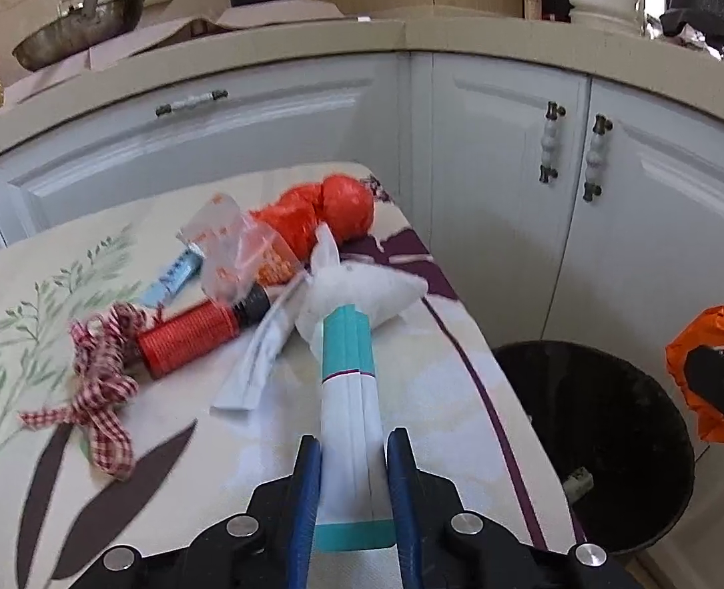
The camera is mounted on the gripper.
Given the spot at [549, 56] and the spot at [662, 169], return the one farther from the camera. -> The spot at [549, 56]
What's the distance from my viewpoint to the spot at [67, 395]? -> 17.1 cm
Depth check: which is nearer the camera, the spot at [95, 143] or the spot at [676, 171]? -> The spot at [676, 171]
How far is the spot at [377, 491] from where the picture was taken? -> 9.9 cm
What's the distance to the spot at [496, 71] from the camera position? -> 53.9 cm
